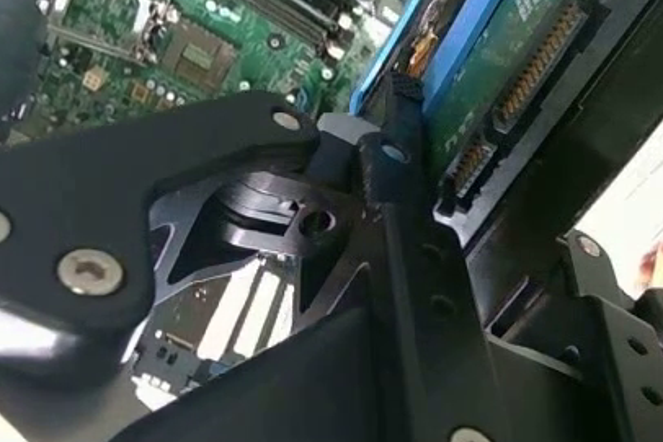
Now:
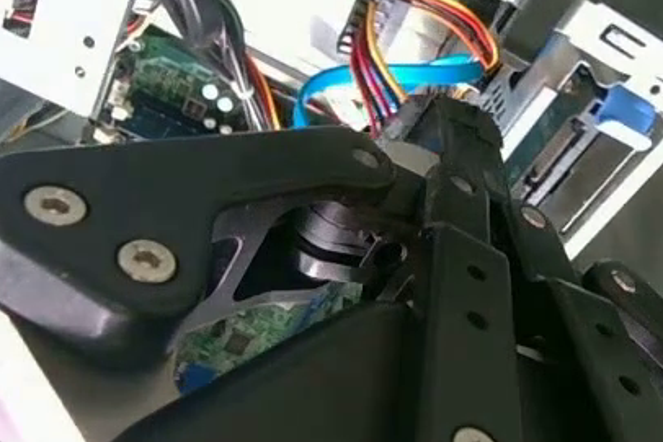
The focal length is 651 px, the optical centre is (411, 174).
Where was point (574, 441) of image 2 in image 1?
on the gripper
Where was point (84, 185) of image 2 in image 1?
on the gripper
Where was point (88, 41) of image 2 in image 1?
out of view
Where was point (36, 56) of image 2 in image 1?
out of view
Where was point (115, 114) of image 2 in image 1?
out of view
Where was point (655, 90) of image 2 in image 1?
out of view
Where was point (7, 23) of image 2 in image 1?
out of view
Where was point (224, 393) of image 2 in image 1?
on the gripper
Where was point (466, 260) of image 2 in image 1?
on the gripper
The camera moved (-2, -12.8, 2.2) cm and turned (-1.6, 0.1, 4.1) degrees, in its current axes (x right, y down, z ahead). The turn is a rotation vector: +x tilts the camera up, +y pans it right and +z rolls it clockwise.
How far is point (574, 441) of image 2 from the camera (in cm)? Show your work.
Same point in image 1: it moves with the camera, so can't triangulate
Depth by eye ≈ 8.0 cm
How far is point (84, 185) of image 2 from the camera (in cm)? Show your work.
Same point in image 1: it moves with the camera, so can't triangulate
Depth by eye ≈ 7.6 cm
